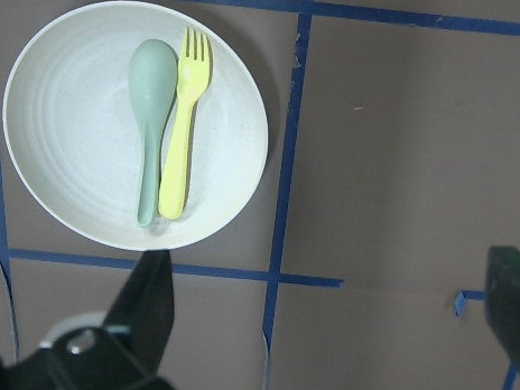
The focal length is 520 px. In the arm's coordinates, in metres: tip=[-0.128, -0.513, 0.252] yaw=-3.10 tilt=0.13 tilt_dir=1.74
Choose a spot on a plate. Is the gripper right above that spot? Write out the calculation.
Plate: pixel (68, 118)
Where the gripper would land: (306, 73)
Gap right in the picture ≈ -0.187 m
Gap up in the picture ≈ -0.031 m
Picture right, in the arm's axes = (cos(yaw), sin(yaw)) = (cos(-3.10), sin(-3.10)) = (-0.999, -0.042)
Picture up, in the arm's axes = (-sin(yaw), cos(yaw)) = (0.042, -0.999)
Move = gap right × picture right + gap up × picture up = -0.187 × (-0.999, -0.042) + (-0.031) × (0.042, -0.999) = (0.186, 0.039) m
Goal = tip + move = (-0.128, -0.513) + (0.186, 0.039) = (0.058, -0.474) m
Length of the move = √(0.186² + 0.039²) = 0.190 m
Lined up (within 0.02 m)? 0.190 ≥ 0.02, so no
